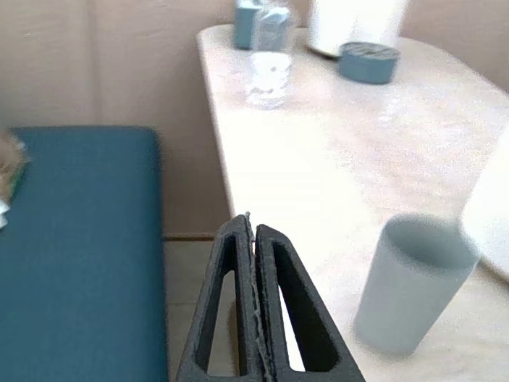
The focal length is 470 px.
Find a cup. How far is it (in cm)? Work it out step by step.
Position in the image: (408, 306)
Endpoints: (361, 340), (447, 222)
Size in pixels = √((447 - 361)² + (340 - 222)²) = 146 px
True size ≈ 13.1 cm
Depth = focal length × true size / size in pixels = 470 × 13.1 / 146 = 42.2 cm
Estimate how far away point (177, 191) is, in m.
1.719
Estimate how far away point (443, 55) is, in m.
1.190
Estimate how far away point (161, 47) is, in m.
1.376
